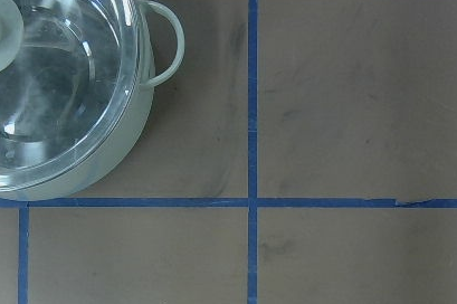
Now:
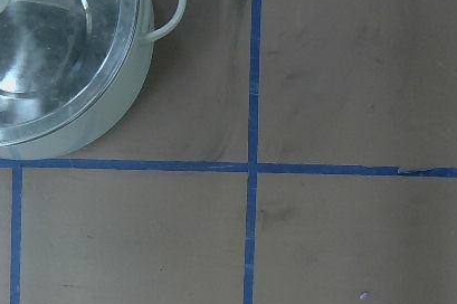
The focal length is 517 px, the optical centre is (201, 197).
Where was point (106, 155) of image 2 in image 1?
[110, 194]
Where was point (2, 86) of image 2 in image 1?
[10, 131]
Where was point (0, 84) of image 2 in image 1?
[7, 129]
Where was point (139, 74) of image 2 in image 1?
[140, 116]
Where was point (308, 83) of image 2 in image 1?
[305, 119]
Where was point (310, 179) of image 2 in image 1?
[309, 212]
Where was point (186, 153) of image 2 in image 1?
[187, 190]
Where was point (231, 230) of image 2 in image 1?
[234, 264]
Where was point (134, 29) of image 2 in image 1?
[135, 76]
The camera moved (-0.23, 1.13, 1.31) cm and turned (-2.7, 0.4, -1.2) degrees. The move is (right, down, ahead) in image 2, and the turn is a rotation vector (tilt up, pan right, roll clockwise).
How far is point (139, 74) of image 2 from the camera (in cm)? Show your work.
Match in image 1: (140, 116)
Lens distortion: small
With the camera's turn undone = (140, 116) rotated by (2.7, -0.4, 1.2) degrees = (138, 89)
Disparity in y = 89 - 74 = 15 px
Pixels from centre = 89 - 197 = -108 px
Depth = (focal length * move down - pixels from centre * move ahead) / disparity = (517 * 1.13 - (-108) * 1.31) / 15 = (584.21 - (-141.48)) / 15 = 725.69 / 15 = 48.4 cm
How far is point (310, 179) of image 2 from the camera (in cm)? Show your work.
Match in image 1: (309, 212)
Lens distortion: small
With the camera's turn undone = (309, 212) rotated by (2.7, -0.4, 1.2) degrees = (305, 190)
Disparity in y = 190 - 179 = 11 px
Pixels from centre = 190 - 197 = -7 px
Depth = (focal length * move down - pixels from centre * move ahead) / disparity = (517 * 1.13 - (-7) * 1.31) / 11 = (584.21 - (-9.17)) / 11 = 593.38 / 11 = 53.9 cm
